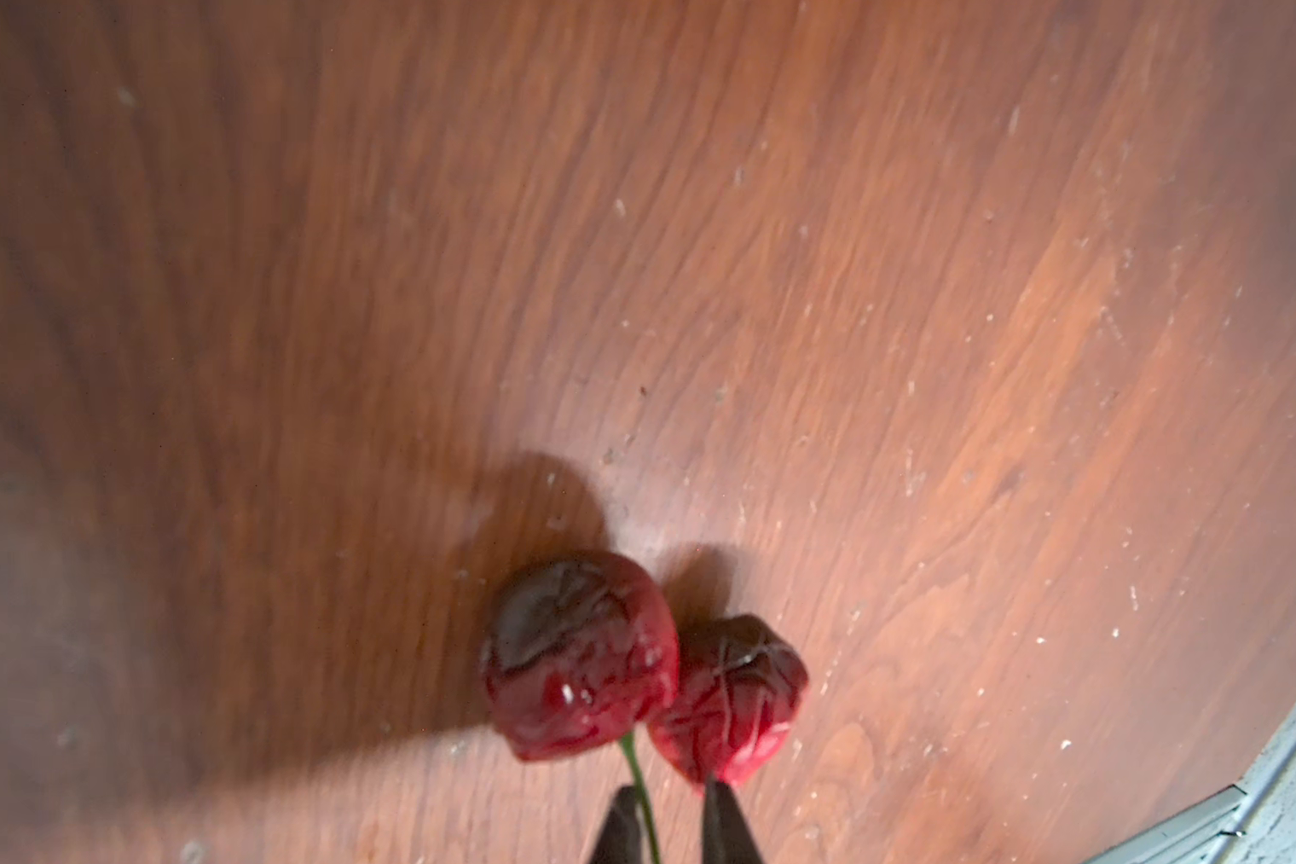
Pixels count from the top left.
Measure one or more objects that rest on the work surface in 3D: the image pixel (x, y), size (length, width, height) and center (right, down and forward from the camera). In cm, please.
1. wrinkled red cherry: [580, 650], [2.8, 1.9, 2.1], [-1.2, 3.0, 8.8] cm

